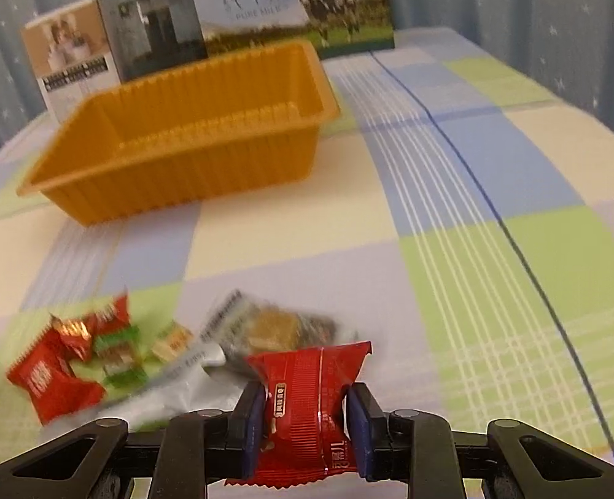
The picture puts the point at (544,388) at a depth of 19 cm.
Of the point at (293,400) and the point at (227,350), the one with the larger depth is the point at (227,350).
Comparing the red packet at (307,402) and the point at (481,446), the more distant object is the red packet at (307,402).
